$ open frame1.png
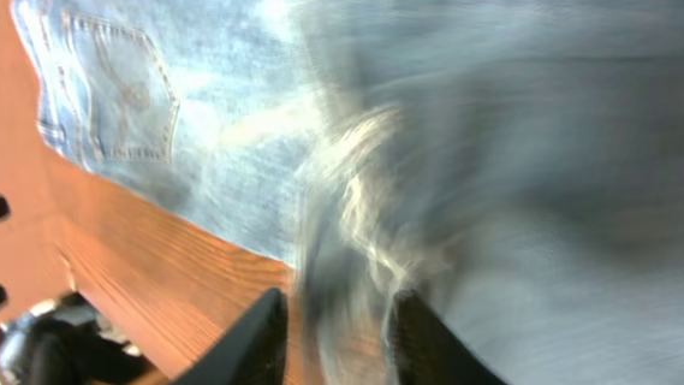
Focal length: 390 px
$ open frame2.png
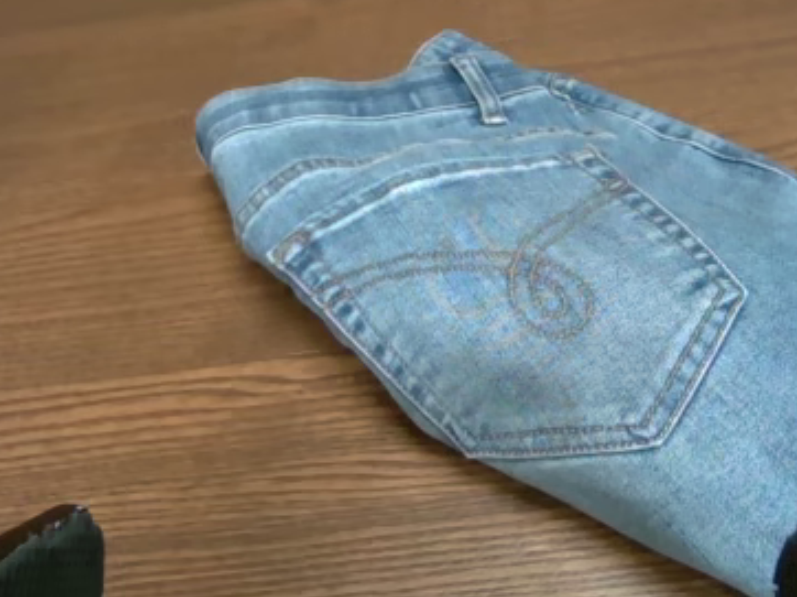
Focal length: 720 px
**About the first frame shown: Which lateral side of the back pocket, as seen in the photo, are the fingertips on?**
right

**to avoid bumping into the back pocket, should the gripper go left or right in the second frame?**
left

